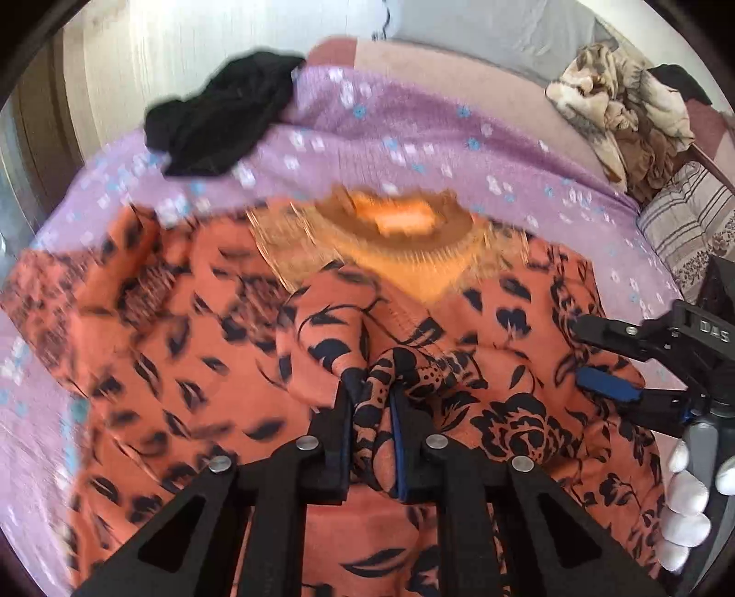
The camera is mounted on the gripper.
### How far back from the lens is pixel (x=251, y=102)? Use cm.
Maybe 31.9 cm.

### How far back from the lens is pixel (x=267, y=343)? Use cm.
Maybe 15.5 cm.

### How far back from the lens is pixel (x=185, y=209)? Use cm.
Maybe 23.6 cm.

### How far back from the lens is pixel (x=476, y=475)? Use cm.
Maybe 6.1 cm.

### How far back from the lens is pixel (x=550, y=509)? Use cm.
Maybe 4.7 cm.

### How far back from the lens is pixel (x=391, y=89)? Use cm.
Maybe 34.1 cm.

